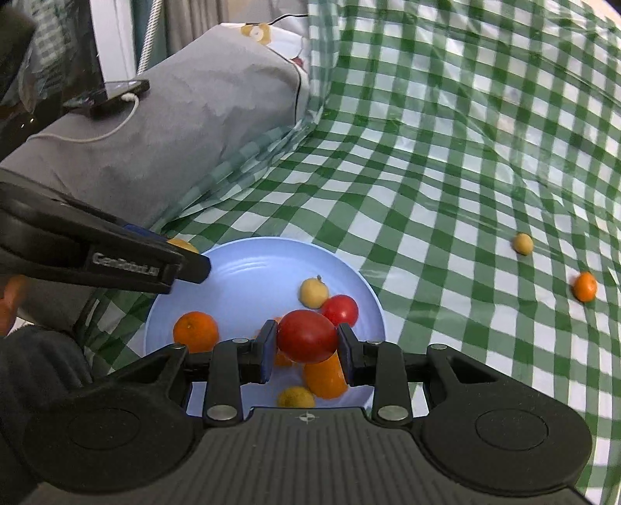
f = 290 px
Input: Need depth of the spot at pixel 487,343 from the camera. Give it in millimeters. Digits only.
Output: 233
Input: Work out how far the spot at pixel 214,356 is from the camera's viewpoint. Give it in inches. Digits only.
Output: 3.3
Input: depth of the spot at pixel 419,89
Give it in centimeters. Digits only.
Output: 43.4
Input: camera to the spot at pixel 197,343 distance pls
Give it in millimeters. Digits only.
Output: 207
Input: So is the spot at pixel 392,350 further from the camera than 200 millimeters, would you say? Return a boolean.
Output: False
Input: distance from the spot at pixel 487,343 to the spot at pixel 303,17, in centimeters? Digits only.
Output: 62.5
